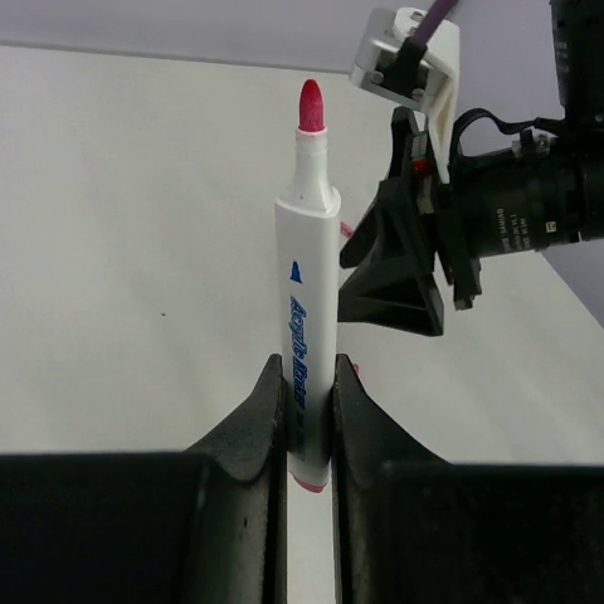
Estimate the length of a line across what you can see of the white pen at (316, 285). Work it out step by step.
Physical span ~ 1.1 cm
Opposite edges: (280, 284), (338, 286)
Span in pixels = sqrt((338 - 280)**2 + (286 - 284)**2) = 58 px
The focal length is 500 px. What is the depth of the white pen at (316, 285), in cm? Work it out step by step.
Depth = focal length * physical span / span in pixels = 500 * 1.1 / 58 = 9.5 cm
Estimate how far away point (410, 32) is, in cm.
21.2
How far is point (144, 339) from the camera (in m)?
0.386
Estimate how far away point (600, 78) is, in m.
0.203
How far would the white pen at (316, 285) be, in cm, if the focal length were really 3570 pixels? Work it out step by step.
Depth = focal length * physical span / span in pixels = 3570 * 1.1 / 58 = 67.7 cm
